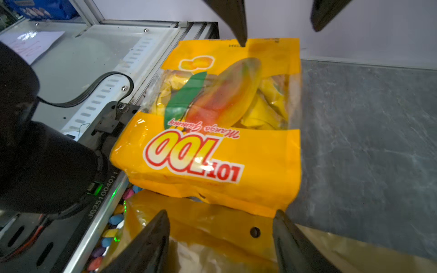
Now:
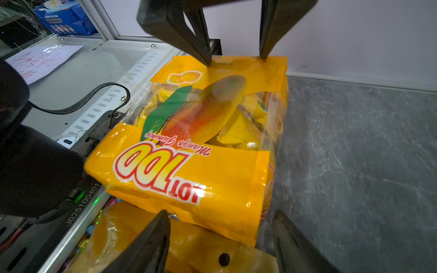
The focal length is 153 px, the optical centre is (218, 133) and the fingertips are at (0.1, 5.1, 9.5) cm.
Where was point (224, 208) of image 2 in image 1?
[263, 183]
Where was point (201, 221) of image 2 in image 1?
[232, 200]
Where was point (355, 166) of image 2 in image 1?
[359, 141]
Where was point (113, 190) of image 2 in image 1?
[137, 179]
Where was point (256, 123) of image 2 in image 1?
[273, 106]
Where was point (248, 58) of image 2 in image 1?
[260, 40]
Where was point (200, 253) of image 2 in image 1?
[231, 228]
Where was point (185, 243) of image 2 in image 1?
[215, 222]
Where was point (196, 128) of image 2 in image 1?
[220, 113]
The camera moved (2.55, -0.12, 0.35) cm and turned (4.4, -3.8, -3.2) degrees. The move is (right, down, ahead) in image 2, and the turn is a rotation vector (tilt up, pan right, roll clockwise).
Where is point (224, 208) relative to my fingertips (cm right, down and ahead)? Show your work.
In image 1: (263, 183)
Lens distortion: small
Corrected for the turn = (263, 183) rotated by (-4.4, 3.8, 3.2) degrees = (272, 201)
Shift in x = 272 - 224 = 48 px
Pixels from centre = 272 - 218 = 54 px
Depth = (focal length * move right - pixels from centre * move ahead) / shift = (153 * 2.55 - 54 * 0.35) / 48 = (390.15 - 18.9) / 48 = 371.25 / 48 = 7.7 cm
Right of the camera ~ 0.3 cm
Down from the camera ~ 3.5 cm
From the fingertips = (right, down, depth) - fingertips = (0.3, 3.5, 7.7) - (0.1, 5.1, 9.5) = (0.2, -1.6, -1.8) cm
Between the fingers? no
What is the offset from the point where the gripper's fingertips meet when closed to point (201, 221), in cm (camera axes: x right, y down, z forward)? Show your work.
In image 1: (232, 200)
Lens distortion: small
Corrected for the turn = (232, 200) rotated by (-4.4, 3.8, 3.2) degrees = (239, 216)
Shift in x = 239 - 201 = 38 px
Pixels from centre = 239 - 218 = 21 px
Depth = (focal length * move right - pixels from centre * move ahead) / shift = (153 * 2.55 - 21 * 0.35) / 38 = (390.15 - 7.35) / 38 = 382.8 / 38 = 10.1 cm
Right of the camera ~ -1.1 cm
Down from the camera ~ 5.4 cm
From the fingertips = (right, down, depth) - fingertips = (-1.1, 5.4, 10.1) - (0.1, 5.1, 9.5) = (-1.2, 0.3, 0.6) cm
Between the fingers? yes
